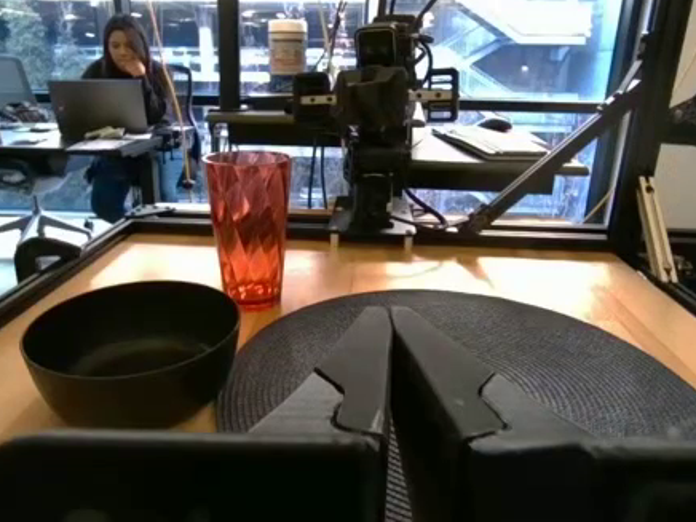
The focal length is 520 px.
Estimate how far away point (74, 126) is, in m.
2.19
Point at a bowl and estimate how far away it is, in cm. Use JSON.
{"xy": [128, 348], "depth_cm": 46.6}
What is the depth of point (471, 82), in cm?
332.5
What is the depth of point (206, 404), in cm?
39.7
